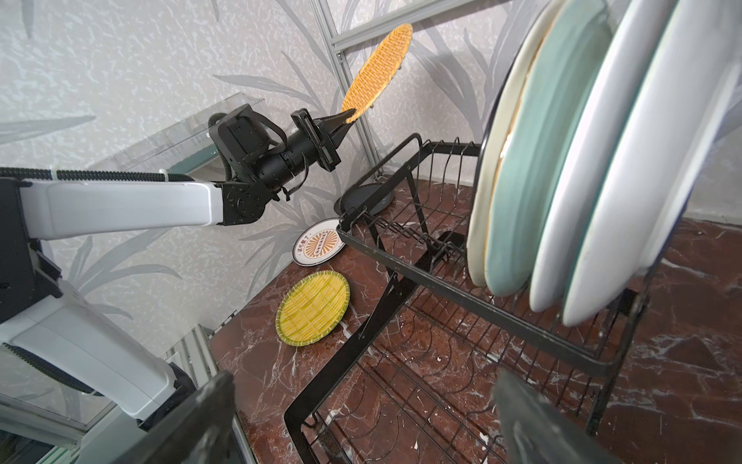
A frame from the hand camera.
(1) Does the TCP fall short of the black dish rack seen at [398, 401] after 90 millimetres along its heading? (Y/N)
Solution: Y
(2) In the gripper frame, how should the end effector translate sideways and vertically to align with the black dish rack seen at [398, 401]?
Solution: 5.2 centimetres to the right; 30.4 centimetres down
